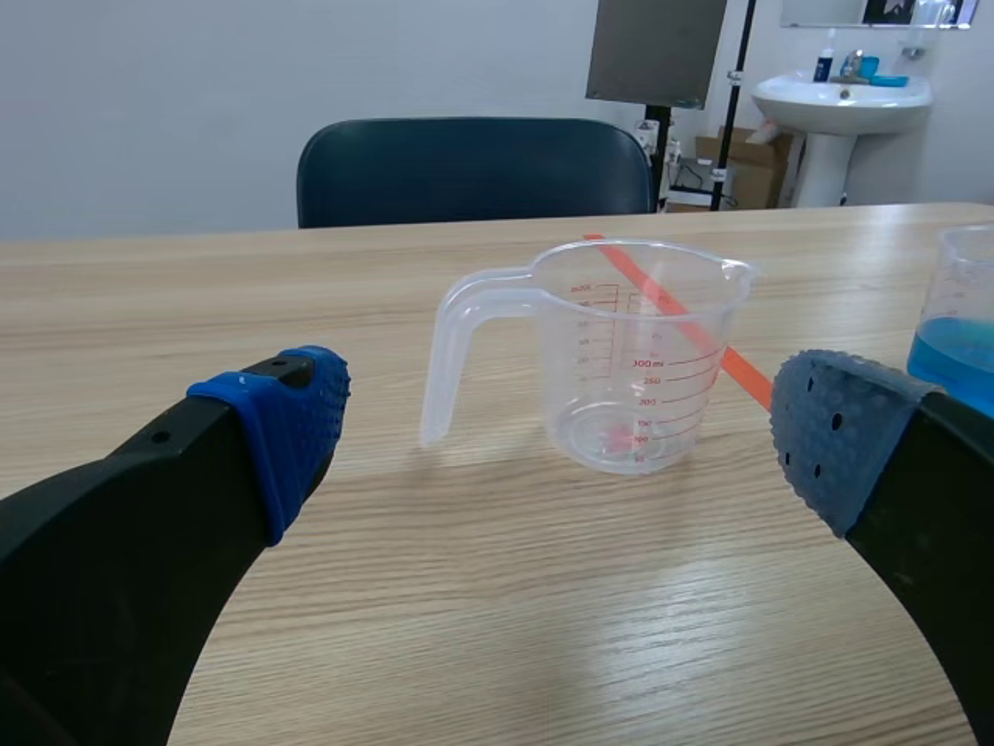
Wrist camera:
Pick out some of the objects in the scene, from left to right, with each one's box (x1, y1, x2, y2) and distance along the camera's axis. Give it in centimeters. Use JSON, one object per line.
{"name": "dark blue chair", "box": [298, 118, 654, 228], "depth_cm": 73.8}
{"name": "clear plastic measuring cup", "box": [422, 239, 755, 474], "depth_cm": 23.0}
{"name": "black flat panel", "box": [587, 0, 727, 109], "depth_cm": 159.5}
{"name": "cardboard box", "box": [697, 127, 792, 210], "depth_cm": 233.3}
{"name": "white pedestal sink", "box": [753, 71, 933, 207], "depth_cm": 213.3}
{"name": "white bottle", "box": [814, 28, 837, 82], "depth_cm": 235.2}
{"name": "silver faucet", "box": [831, 50, 871, 84], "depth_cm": 233.7}
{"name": "clear cup with blue liquid", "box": [909, 225, 994, 418], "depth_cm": 31.5}

